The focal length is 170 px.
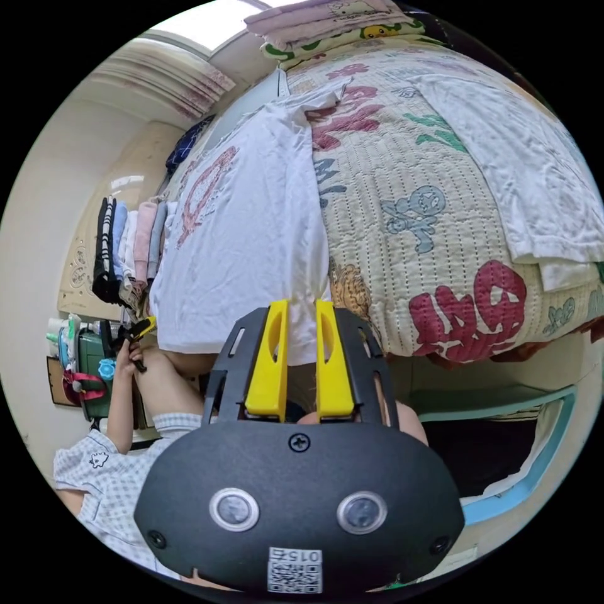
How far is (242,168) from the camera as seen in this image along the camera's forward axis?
0.53 metres

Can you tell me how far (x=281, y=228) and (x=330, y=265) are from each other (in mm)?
161

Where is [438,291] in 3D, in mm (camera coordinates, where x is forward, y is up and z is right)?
(255, 34, 241)

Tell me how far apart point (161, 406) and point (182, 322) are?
682 mm

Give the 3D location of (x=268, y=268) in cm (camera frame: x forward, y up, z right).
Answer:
(39.7, 9.7, -7.9)

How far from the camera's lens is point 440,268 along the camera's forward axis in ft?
0.82

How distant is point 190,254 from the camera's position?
2.135 ft

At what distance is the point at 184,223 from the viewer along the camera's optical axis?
799 mm

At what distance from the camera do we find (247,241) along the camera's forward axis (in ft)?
1.46

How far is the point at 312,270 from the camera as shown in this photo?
0.36m

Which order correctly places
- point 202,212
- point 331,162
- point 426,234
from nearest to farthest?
point 426,234, point 331,162, point 202,212

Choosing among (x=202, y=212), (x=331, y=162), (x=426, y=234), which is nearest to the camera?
(x=426, y=234)

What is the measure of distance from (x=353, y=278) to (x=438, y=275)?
6.39 inches

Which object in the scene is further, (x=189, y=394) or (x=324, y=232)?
(x=189, y=394)

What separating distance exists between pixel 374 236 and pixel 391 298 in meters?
0.12

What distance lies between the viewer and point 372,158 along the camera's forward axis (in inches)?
12.23

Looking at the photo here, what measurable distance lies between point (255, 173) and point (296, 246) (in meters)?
0.38

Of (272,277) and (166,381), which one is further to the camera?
(166,381)

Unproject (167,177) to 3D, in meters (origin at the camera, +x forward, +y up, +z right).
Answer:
(1.612, 1.893, -1.920)

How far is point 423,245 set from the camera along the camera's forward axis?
26.3 centimetres

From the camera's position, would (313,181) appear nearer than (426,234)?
No

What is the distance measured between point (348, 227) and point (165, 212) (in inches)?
59.68

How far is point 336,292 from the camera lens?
1.134 feet
